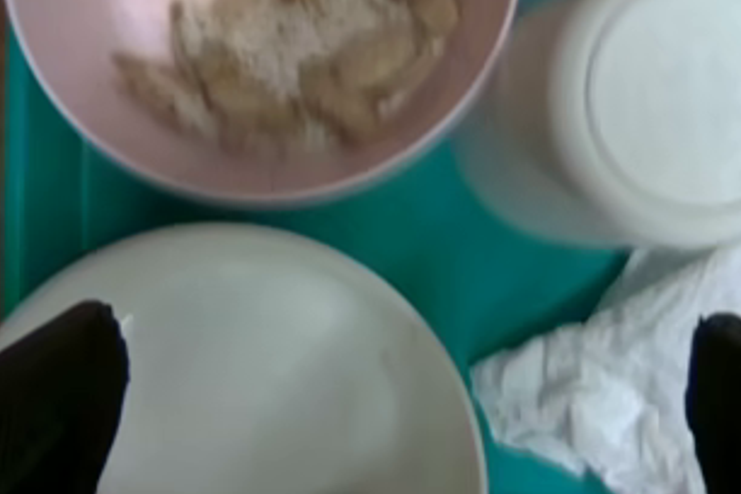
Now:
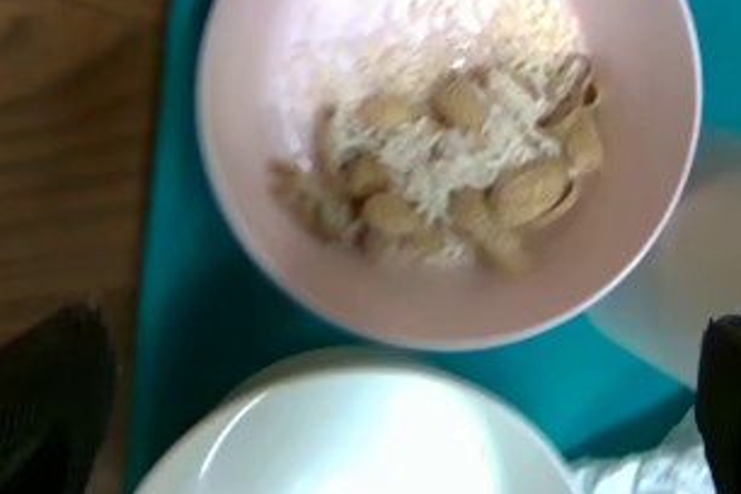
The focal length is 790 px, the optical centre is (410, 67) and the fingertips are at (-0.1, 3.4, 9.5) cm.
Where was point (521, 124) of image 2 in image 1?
out of view
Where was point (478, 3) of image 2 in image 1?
out of view
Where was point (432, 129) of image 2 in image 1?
[276, 8]
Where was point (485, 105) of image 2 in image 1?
out of view
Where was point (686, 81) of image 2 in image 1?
out of view
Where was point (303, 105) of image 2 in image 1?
[158, 7]
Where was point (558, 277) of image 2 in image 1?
[411, 124]
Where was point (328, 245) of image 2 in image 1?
[182, 135]
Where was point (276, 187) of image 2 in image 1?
[123, 80]
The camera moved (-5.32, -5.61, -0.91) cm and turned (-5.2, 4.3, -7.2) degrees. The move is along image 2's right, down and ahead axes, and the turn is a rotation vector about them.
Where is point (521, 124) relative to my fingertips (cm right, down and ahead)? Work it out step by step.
Match in image 1: out of view, so can't triangulate
Depth by eye ≈ 21.1 cm
Right of the camera = (x - centre x) * depth / focal length = (521 - 410) * 21.1 / 790 = 3.0 cm
Down from the camera = (y - centre y) * depth / focal length = (124 - 67) * 21.1 / 790 = 1.5 cm
From the fingertips = (right, down, depth) - fingertips = (3.0, 1.5, 21.1) - (-0.1, 3.4, 9.5) = (3.1, -1.9, 11.6) cm
Would closing now pinch that exact spot? no
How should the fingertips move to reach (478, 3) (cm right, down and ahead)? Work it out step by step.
Match in image 1: out of view, so can't triangulate
Depth by eye ≈ 22.0 cm
Right of the camera = (x - centre x) * depth / focal length = (478 - 410) * 22.0 / 790 = 1.9 cm
Down from the camera = (y - centre y) * depth / focal length = (3 - 67) * 22.0 / 790 = -1.8 cm
From the fingertips = (right, down, depth) - fingertips = (1.9, -1.8, 22.0) - (-0.1, 3.4, 9.5) = (2.0, -5.2, 12.5) cm
Would closing now pinch that exact spot? no
